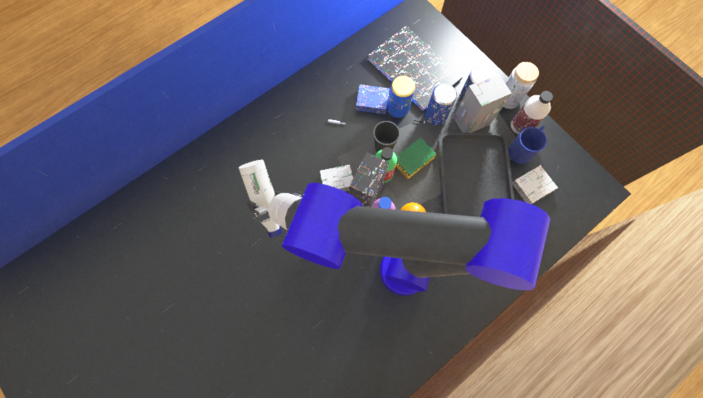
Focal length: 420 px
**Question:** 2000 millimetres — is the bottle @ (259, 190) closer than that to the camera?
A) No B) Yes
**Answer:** B

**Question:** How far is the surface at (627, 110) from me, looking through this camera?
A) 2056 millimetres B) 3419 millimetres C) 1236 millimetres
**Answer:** C

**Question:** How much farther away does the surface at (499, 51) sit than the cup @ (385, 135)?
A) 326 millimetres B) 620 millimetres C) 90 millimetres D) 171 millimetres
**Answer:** A

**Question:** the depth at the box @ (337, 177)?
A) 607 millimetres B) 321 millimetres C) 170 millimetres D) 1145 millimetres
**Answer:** D

